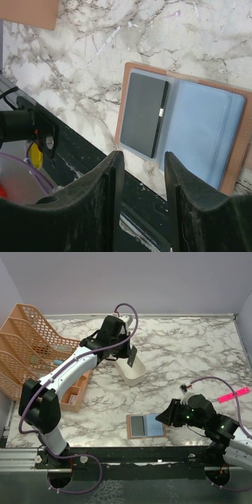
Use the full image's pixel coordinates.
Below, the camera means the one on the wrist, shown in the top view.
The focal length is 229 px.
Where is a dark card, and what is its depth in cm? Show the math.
Location: (143, 113)
Endpoints: (136, 150), (150, 77)
Apparent size = √((150 − 136)² + (150 − 77)²) = 74 px
Actual size ≈ 8.4 cm
Depth = focal length × actual size / apparent size = 229 × 8.4 / 74 = 26.0 cm
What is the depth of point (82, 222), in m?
0.06
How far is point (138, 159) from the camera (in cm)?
28.3
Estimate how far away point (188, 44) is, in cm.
22.0
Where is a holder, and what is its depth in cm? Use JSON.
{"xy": [248, 118], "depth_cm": 18.1}
